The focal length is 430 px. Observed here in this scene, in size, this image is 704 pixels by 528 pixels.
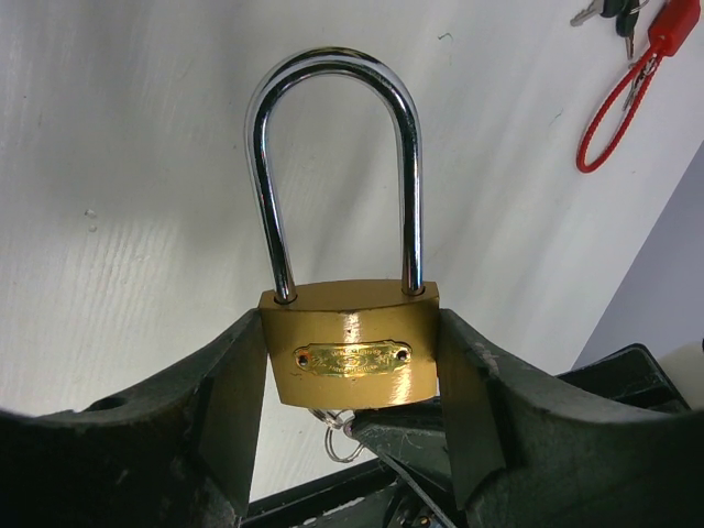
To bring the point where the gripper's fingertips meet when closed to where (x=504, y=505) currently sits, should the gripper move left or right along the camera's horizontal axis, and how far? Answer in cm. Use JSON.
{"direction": "right", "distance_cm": 2.9}

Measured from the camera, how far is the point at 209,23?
0.477 ft

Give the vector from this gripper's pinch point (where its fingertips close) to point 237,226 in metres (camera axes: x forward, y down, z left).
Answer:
(0.038, -0.035, 0.051)

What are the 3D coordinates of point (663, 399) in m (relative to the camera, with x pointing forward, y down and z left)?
(0.163, 0.053, -0.117)

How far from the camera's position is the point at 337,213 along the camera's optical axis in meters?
0.219

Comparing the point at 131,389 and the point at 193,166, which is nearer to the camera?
the point at 131,389

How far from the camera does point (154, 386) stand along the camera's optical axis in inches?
3.31

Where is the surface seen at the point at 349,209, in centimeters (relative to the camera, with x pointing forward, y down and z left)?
(22.2, -2.8, 0.5)

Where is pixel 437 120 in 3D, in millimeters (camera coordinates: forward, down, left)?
(233, -78, -43)

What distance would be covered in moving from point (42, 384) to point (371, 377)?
0.131 metres

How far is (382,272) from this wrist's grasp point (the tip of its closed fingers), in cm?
11.5

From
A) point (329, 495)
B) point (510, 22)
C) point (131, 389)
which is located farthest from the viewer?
point (329, 495)

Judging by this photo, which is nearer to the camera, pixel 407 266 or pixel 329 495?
pixel 407 266

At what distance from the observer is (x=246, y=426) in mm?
111

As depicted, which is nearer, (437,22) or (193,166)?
(193,166)

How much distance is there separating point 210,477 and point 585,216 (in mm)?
424

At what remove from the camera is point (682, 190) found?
58.8 cm

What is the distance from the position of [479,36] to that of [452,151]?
61 mm

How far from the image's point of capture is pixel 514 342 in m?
0.447

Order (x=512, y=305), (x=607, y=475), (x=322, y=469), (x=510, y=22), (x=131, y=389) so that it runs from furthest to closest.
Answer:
(x=512, y=305)
(x=322, y=469)
(x=510, y=22)
(x=131, y=389)
(x=607, y=475)

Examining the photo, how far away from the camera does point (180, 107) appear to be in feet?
0.497

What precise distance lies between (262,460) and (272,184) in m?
0.220

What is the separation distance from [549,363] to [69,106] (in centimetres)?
57.2

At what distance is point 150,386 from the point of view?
8.4cm

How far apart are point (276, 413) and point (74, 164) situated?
7.04 inches

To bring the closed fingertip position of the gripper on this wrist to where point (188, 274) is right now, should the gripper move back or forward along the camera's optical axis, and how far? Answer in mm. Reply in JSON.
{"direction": "forward", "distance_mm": 34}

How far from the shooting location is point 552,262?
1.362 ft
